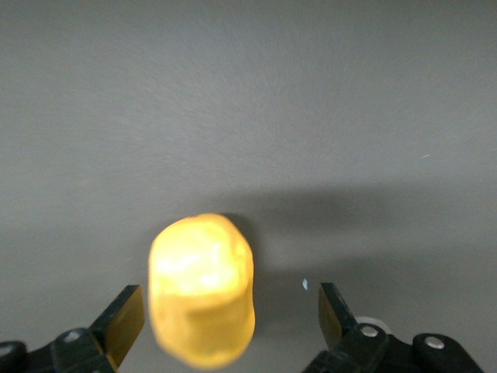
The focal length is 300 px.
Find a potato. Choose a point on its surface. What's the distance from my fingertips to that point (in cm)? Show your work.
Where the fingertips would meet: at (232, 303), depth ~ 16.4 cm
Potato: at (202, 288), depth ~ 15.7 cm
Forward = object depth - fingertip depth = 15.7 - 16.4 = -0.7 cm
Right of the fingertips ~ -1.5 cm
Down from the fingertips ~ -1.1 cm
Distance = sqrt(forward**2 + right**2 + down**2) = sqrt((-0.7)**2 + (-1.5)**2 + (-1.1)**2) = 2.0 cm
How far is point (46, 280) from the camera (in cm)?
21.1
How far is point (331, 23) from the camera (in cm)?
19.7
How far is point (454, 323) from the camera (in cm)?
21.1
